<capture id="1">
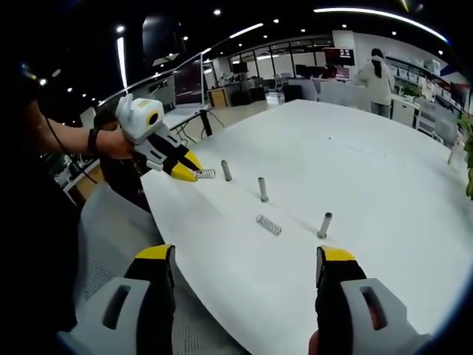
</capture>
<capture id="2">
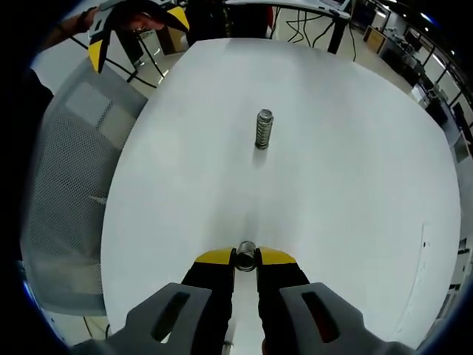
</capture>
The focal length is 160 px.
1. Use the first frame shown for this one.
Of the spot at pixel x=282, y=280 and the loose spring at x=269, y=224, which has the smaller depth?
That's the spot at pixel x=282, y=280.
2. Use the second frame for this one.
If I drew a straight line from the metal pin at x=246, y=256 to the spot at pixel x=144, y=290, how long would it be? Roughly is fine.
Straight line: 16 cm.
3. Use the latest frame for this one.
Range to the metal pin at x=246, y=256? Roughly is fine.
The camera is 10 cm from the metal pin at x=246, y=256.
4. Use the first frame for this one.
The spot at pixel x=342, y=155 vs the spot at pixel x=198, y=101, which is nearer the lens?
The spot at pixel x=342, y=155 is nearer the lens.
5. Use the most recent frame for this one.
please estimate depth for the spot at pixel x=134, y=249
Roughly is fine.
The depth is 15 cm.
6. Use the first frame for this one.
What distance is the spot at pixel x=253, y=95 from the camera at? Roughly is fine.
The depth is 468 cm.
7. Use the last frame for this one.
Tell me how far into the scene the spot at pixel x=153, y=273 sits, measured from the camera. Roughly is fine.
About 14 cm.
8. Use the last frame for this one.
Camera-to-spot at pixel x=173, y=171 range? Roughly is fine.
The spot at pixel x=173, y=171 sits about 18 cm away.
